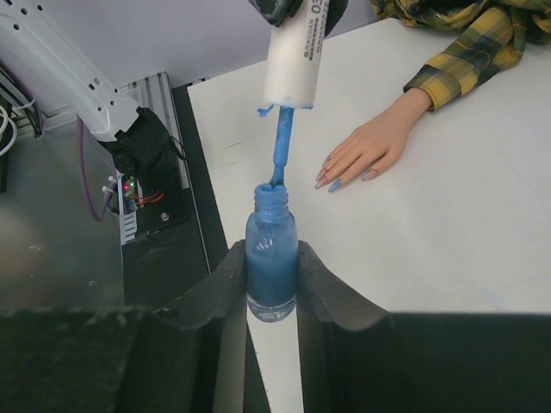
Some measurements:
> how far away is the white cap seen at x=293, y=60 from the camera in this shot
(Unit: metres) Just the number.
0.094
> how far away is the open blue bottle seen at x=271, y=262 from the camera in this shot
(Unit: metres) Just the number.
0.119
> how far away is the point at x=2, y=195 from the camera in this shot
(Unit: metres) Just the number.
0.644
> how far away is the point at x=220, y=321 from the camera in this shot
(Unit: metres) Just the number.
0.071
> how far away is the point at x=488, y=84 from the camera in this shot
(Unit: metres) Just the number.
0.591
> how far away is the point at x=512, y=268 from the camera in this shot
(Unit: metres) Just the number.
0.427
